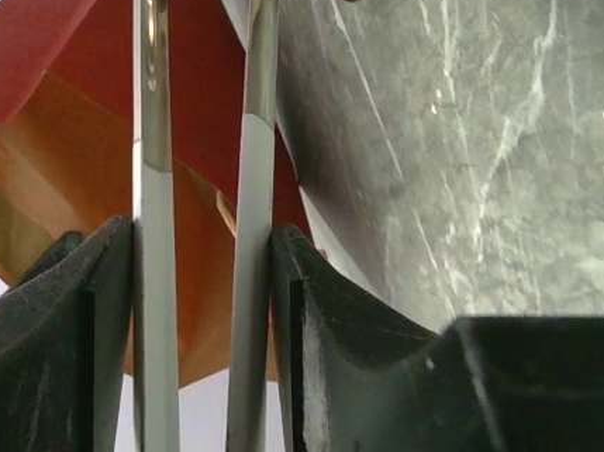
**Fingertips to the bag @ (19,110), what's the distance?
[A] 0.106 m [B] 0.052 m [C] 0.213 m**
C

**Fingertips to the thin silver utensil @ (155,363), what's the distance?
[A] 0.035 m [B] 0.018 m [C] 0.010 m [D] 0.005 m**
A

